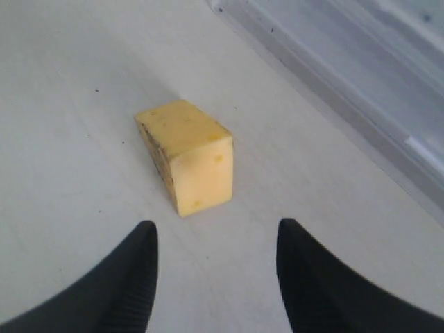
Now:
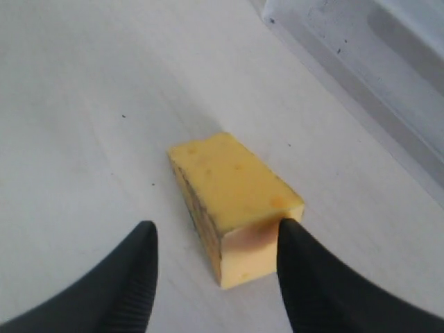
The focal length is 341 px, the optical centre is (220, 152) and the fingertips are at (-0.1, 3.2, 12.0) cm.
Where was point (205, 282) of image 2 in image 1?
[169, 214]
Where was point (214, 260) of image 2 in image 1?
[171, 190]
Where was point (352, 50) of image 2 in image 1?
[282, 28]
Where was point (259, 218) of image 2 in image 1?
[198, 147]
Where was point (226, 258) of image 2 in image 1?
[177, 182]
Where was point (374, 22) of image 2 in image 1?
[299, 3]
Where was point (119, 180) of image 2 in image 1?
[95, 139]
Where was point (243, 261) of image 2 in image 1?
[194, 186]
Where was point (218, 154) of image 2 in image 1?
[173, 111]
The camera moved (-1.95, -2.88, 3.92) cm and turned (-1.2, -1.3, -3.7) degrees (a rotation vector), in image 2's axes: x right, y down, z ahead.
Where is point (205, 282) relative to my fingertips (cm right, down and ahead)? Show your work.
Same point in image 1: (169, 214)
Lens distortion: small
With the camera's turn undone = (169, 214) rotated by (1.2, 1.3, 3.7) degrees = (173, 203)
Disparity in y = 203 − 282 = -79 px
Pixels from centre = 203 − 152 = 51 px
Depth = (focal length × move down − pixels from centre × move ahead) / disparity = (341 × (-2.88) − 51 × 3.92) / (-79) = (-982.08 − 199.92) / (-79) = -1182 / (-79) = 15.0 cm
Right of the camera = (x − centre x) × depth / focal length = (205 − 220) × 15.0 / 341 = -0.7 cm
Down from the camera = (y − centre y) × depth / focal length = (282 − 152) × 15.0 / 341 = 5.7 cm
Offset = (right, down, depth) − fingertips = (-0.7, 5.7, 15.0) − (-0.1, 3.2, 12.0) = (-0.6, 2.5, 3.0) cm
Between the fingers? no
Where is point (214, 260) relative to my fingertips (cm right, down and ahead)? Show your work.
Same point in image 1: (171, 190)
Lens distortion: small
With the camera's turn undone = (171, 190) rotated by (1.2, 1.3, 3.7) degrees = (177, 180)
Disparity in y = 180 − 260 = -80 px
Pixels from centre = 180 − 152 = 28 px
Depth = (focal length × move down − pixels from centre × move ahead) / disparity = (341 × (-2.88) − 28 × 3.92) / (-80) = (-982.08 − 109.76) / (-80) = -1091.84 / (-80) = 13.6 cm
Right of the camera = (x − centre x) × depth / focal length = (214 − 220) × 13.6 / 341 = -0.2 cm
Down from the camera = (y − centre y) × depth / focal length = (260 − 152) × 13.6 / 341 = 4.3 cm
Offset = (right, down, depth) − fingertips = (-0.2, 4.3, 13.6) − (-0.1, 3.2, 12.0) = (-0.1, 1.1, 1.6) cm
Between the fingers? maybe
